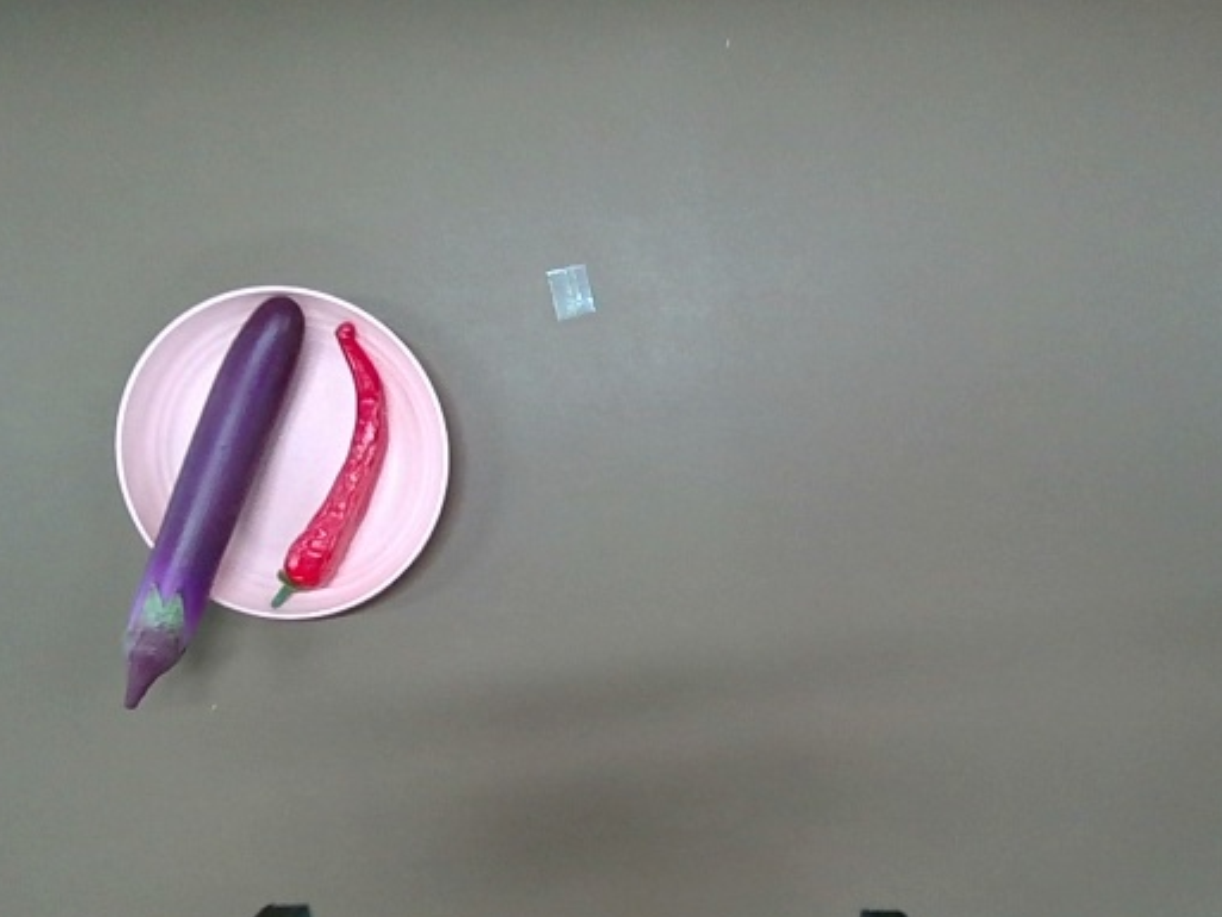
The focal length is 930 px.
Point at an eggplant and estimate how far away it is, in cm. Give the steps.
Location: (215, 498)
Endpoints: (130, 708), (285, 296)
Apparent span = sqrt((285 - 130)^2 + (708 - 296)^2) = 440 px
True span ≈ 25.7 cm
Distance from the camera = focal length * true span / apparent span = 930 * 25.7 / 440 = 54.3 cm
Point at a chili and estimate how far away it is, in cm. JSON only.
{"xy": [344, 475], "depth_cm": 55.9}
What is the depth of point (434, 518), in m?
0.557
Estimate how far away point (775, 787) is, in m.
0.607
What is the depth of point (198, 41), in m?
0.540
